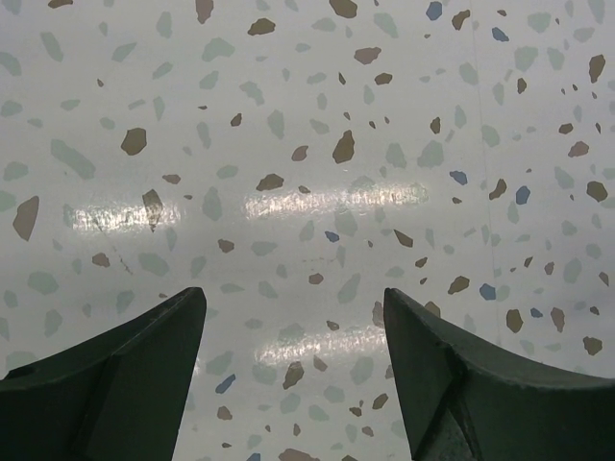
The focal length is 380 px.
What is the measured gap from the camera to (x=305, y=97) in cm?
26.2

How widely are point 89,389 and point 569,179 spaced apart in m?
0.350

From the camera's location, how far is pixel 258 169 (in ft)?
0.840

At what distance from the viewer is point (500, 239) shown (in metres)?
0.291

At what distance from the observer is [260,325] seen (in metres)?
0.256

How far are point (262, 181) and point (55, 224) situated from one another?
13.3cm

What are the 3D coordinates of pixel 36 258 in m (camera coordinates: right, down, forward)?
(-0.173, 0.016, 0.230)

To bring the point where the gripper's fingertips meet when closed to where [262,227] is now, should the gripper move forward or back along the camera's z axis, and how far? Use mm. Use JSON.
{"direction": "forward", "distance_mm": 109}

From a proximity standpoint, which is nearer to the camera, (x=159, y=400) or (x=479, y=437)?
(x=479, y=437)

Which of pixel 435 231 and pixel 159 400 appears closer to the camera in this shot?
pixel 159 400

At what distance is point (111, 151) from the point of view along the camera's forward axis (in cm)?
23.9

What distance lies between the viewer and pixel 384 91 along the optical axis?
273 millimetres

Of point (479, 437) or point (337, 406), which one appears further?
point (337, 406)

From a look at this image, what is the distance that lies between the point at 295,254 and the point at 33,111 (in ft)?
0.616

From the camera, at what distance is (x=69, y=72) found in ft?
0.768

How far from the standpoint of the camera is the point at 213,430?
9.85 inches

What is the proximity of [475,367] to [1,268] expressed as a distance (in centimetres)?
27.1

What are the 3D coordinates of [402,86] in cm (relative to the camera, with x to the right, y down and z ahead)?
(6.5, -10.8, 27.6)

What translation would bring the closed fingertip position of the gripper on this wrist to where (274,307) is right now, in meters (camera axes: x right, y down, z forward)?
(-0.019, 0.027, 0.110)

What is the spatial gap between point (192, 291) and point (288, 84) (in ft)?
0.584

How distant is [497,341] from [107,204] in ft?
0.981

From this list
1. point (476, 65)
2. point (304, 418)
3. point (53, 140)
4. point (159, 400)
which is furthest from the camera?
point (476, 65)

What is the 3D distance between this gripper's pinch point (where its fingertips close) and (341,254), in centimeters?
12.2

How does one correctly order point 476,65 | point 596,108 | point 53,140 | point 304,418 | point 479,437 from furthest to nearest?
1. point 596,108
2. point 476,65
3. point 304,418
4. point 53,140
5. point 479,437

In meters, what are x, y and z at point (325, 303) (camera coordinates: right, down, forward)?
(0.008, 0.049, 0.265)

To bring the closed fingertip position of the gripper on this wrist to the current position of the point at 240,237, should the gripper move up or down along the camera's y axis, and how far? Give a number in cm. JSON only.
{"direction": "up", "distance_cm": 2.2}

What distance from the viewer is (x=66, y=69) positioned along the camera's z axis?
0.234 metres
